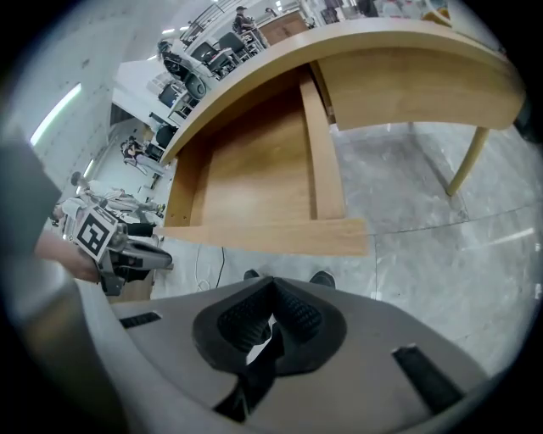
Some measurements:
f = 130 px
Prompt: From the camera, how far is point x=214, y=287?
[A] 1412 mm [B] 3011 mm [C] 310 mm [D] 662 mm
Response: [D]

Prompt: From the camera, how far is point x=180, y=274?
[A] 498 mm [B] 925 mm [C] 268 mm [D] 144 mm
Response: [B]

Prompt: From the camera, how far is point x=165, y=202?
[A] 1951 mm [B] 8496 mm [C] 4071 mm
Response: [A]

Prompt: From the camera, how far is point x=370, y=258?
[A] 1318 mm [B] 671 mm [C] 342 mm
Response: [C]

